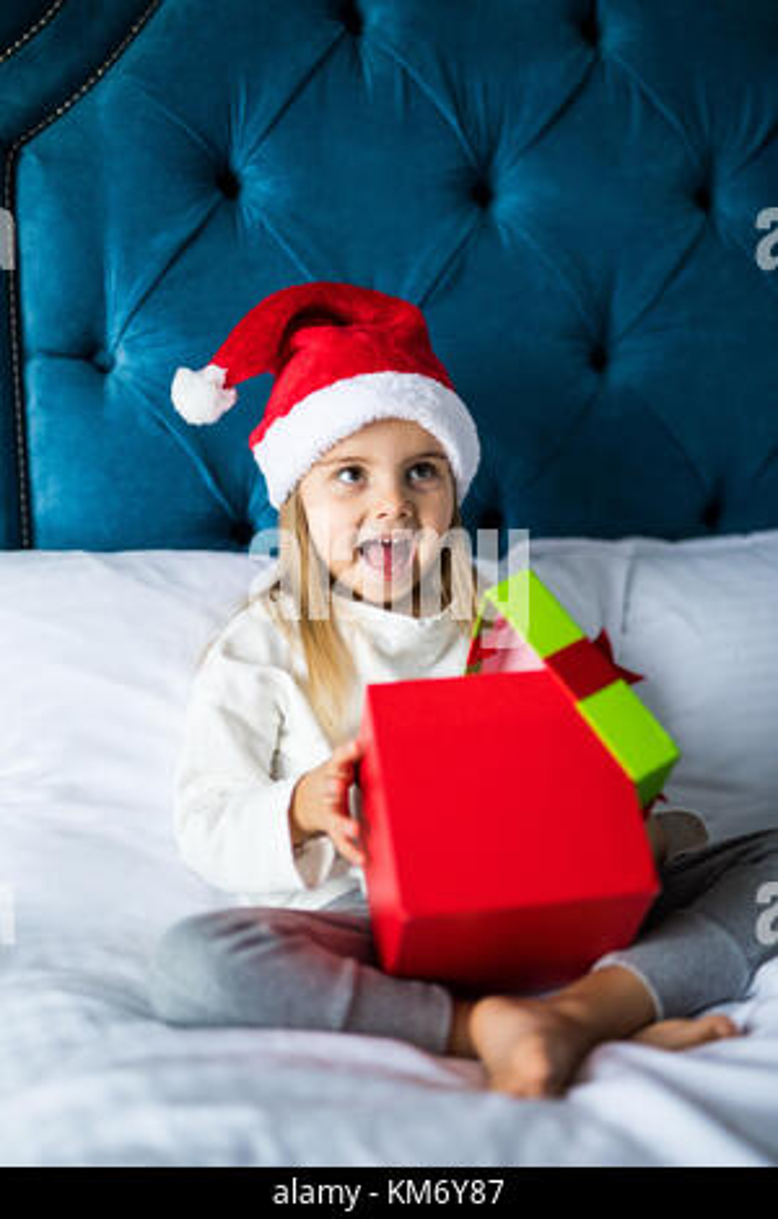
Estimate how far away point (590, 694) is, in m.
0.781
